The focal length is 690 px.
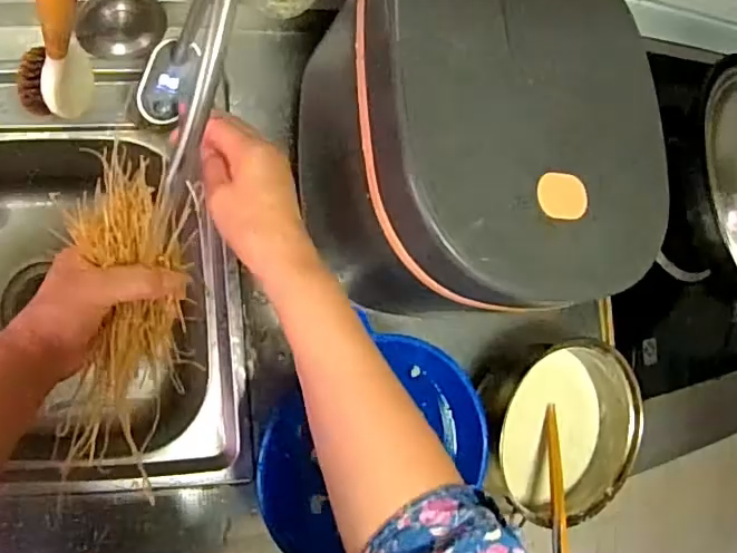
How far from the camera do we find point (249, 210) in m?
0.439

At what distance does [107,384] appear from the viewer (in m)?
0.444

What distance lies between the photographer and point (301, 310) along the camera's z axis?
43.4cm

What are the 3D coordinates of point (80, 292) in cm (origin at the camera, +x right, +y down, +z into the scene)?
(-18.5, 1.3, 41.5)

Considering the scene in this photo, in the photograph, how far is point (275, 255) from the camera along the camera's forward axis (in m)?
0.440

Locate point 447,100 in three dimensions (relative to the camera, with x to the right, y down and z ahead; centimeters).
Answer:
(5.5, -11.4, 44.4)

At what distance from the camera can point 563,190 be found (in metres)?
0.468

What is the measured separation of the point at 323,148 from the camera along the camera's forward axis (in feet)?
2.008

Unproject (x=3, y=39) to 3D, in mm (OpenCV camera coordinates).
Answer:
(-362, -238, 589)

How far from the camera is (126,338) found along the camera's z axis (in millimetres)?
443

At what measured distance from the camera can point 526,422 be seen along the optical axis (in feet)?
2.298

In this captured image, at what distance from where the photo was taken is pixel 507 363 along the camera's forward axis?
2.319 feet
